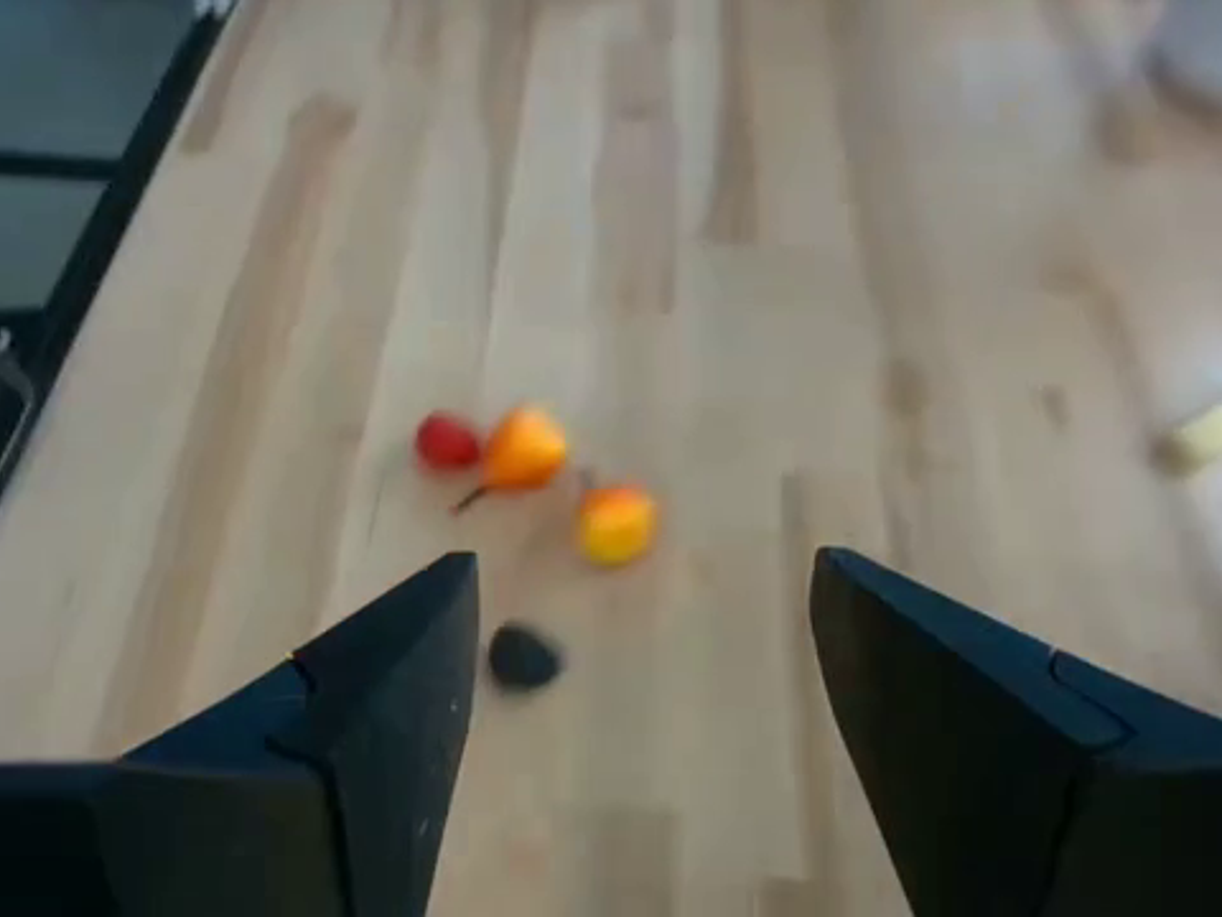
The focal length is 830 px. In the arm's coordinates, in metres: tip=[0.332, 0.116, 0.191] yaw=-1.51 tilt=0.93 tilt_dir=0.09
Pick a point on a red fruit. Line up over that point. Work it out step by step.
Red fruit: pixel (446, 436)
Where the gripper would land: (639, 829)
Gap right in the picture: about -0.074 m
Gap up in the picture: about 0.142 m
Picture right, in the arm's axes = (cos(yaw), sin(yaw)) = (cos(-1.51), sin(-1.51)) = (0.061, -0.998)
Picture up, in the arm's axes = (-sin(yaw), cos(yaw)) = (0.998, 0.061)
Move = gap right * picture right + gap up * picture up = -0.074 * (0.061, -0.998) + 0.142 * (0.998, 0.061) = (0.137, 0.083) m
Goal = tip + move = (0.332, 0.116) + (0.137, 0.083) = (0.469, 0.199) m
Length of the move = sqrt(0.137^2 + 0.083^2) = 0.160 m
Lined up before the move (within 0.02 m)? 0.160 >= 0.02, so no
